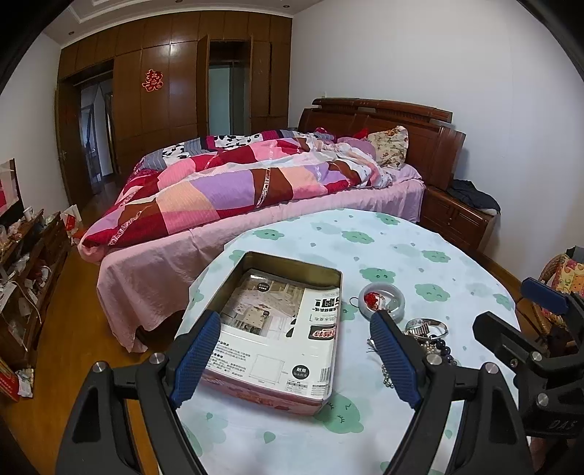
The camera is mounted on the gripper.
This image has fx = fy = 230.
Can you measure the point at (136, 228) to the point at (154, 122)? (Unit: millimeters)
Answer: Around 2571 mm, point to point.
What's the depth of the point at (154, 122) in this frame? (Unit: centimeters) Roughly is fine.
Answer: Estimated at 219 cm.
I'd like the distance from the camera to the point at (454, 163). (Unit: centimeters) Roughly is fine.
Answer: Close to 123 cm.
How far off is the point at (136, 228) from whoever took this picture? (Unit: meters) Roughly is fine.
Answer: 0.67 m, roughly.
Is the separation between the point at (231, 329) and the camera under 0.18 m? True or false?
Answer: False.
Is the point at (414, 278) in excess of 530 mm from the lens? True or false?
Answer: False.
